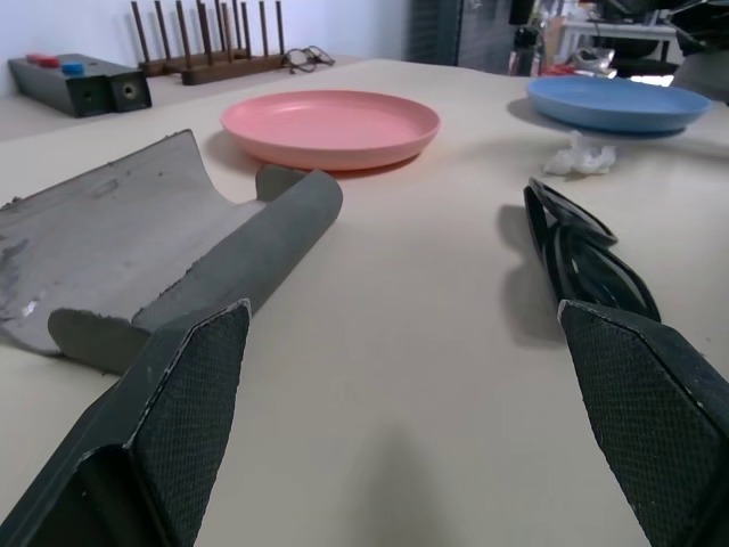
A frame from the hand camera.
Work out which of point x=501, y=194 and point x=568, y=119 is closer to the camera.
That would be point x=501, y=194.
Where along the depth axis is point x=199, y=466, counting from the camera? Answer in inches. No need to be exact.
Estimated at 3 inches.
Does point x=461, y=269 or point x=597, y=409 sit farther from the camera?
Point x=461, y=269 is more distant.
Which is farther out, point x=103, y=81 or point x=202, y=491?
My answer is point x=103, y=81.
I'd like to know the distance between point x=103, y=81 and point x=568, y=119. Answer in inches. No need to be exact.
Looks like 20 inches.
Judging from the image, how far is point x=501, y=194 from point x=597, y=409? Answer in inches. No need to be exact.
About 10 inches apart.
